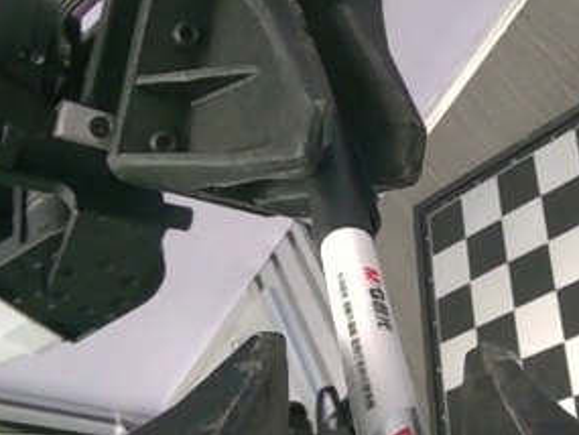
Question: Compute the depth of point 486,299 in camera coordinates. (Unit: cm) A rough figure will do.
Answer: 59 centimeters

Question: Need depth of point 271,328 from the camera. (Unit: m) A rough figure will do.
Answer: 0.84 meters

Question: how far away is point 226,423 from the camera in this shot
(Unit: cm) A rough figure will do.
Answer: 10 centimeters

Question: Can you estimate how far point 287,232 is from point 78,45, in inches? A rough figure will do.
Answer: 22 inches

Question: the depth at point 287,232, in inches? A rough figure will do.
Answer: 34 inches

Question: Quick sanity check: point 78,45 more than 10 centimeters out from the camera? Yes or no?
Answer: yes

